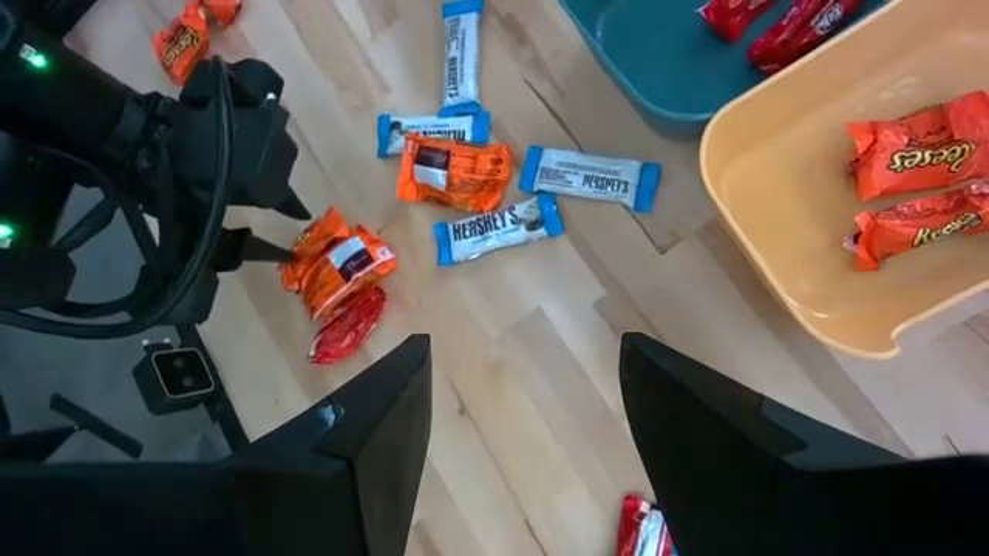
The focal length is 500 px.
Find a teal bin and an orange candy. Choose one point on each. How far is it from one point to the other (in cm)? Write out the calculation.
Teal bin: pixel (682, 71), depth ≈ 33.6 cm
Orange candy: pixel (455, 175), depth ≈ 36.9 cm
Offset across the image ≈ 16.8 cm
Depth offset = 36.9 - 33.6 = 3.3 cm
Total distance = √(offset across the image² + depth offset²) = √(16.8² + 3.3²) = 17.1 cm
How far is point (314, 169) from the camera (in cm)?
42.9
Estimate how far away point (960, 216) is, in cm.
26.5
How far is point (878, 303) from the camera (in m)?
0.28
